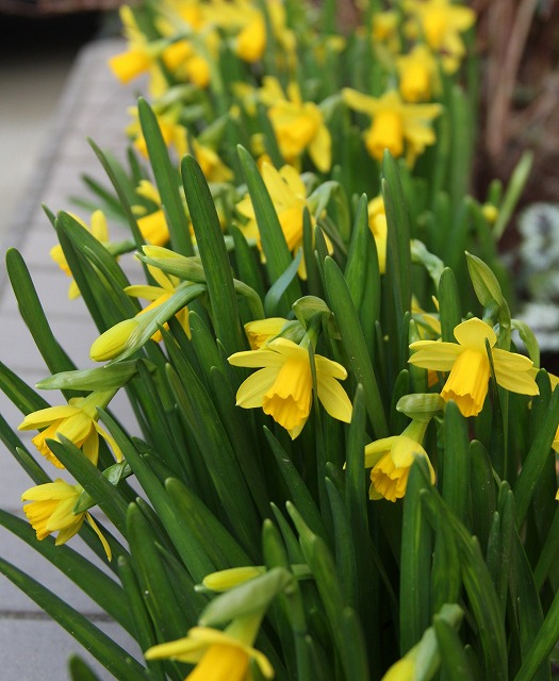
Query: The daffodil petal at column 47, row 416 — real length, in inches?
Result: 1 in
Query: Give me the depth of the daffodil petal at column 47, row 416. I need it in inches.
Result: 27 in
